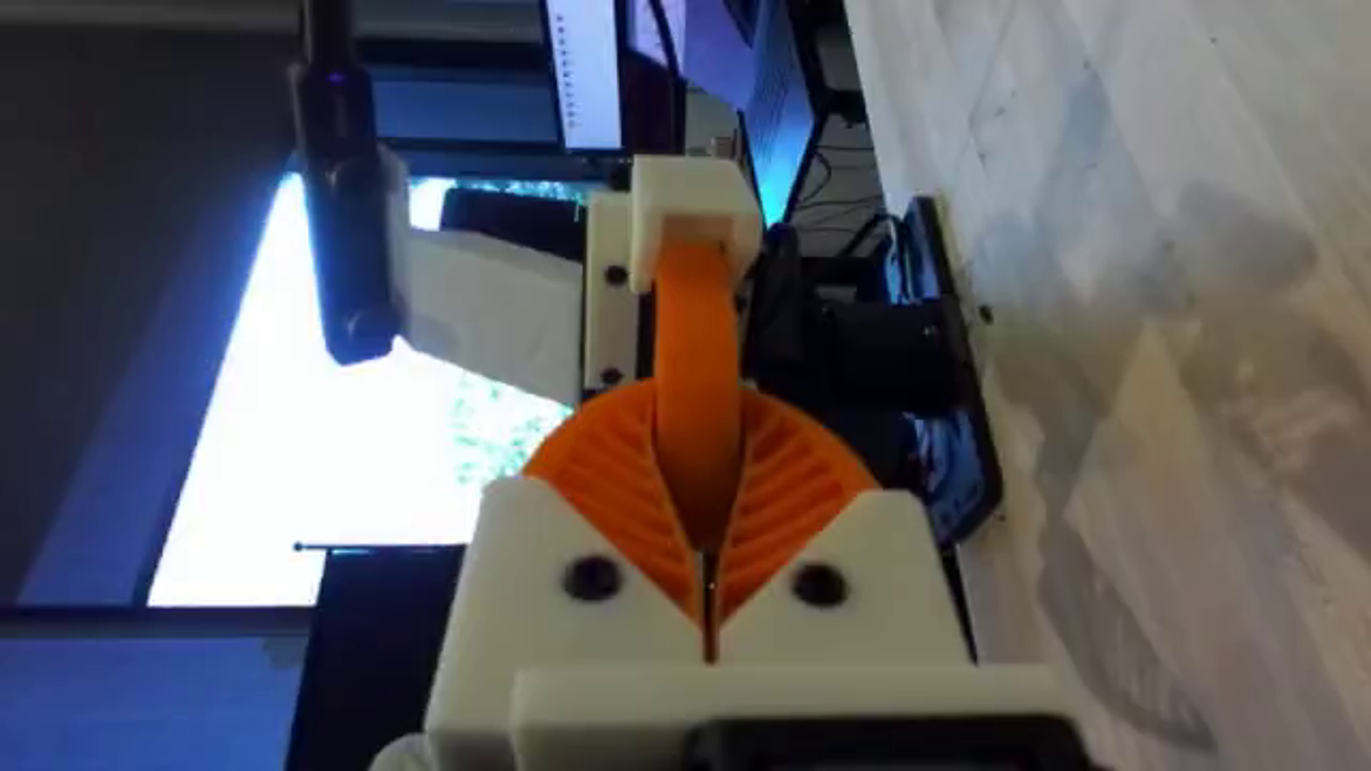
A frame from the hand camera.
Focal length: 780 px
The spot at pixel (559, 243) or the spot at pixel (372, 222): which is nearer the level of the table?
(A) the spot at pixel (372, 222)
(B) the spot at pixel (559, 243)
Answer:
B
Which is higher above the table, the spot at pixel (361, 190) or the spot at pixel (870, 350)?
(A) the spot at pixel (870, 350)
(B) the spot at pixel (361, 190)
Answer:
B
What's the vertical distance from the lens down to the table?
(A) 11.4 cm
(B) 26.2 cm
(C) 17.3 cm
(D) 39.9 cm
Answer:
C
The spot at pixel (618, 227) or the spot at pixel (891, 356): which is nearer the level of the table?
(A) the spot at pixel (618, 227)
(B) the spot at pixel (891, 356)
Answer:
B
